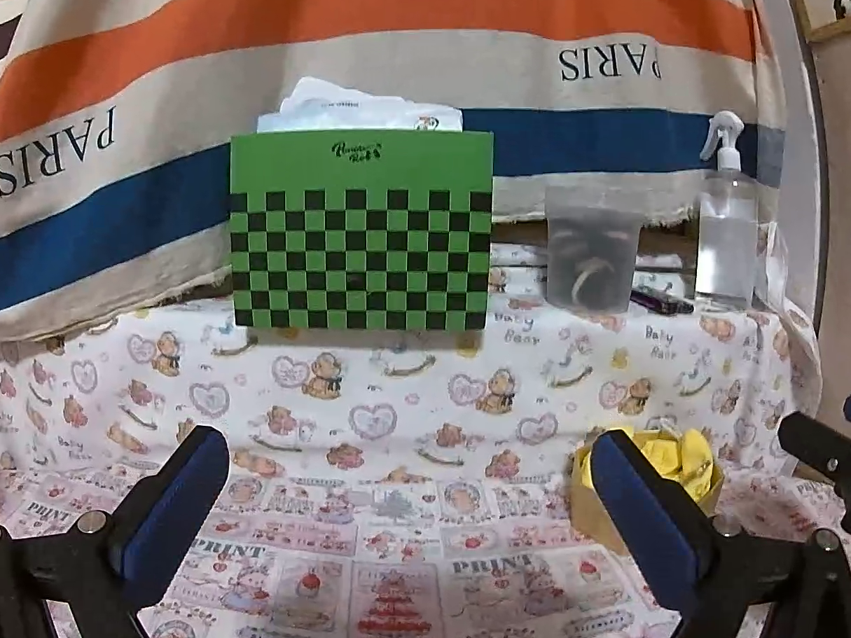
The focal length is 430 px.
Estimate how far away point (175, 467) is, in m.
0.082
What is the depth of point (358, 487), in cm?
32.1
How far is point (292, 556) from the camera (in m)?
0.235
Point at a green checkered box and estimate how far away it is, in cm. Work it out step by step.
Pixel: (361, 231)
Endpoints: (229, 226), (491, 233)
Size in the image = √((491 − 229)² + (233 − 226)²) = 262 px
True size ≈ 17.2 cm
Depth = focal length × true size / size in the image = 430 × 17.2 / 262 = 28.2 cm
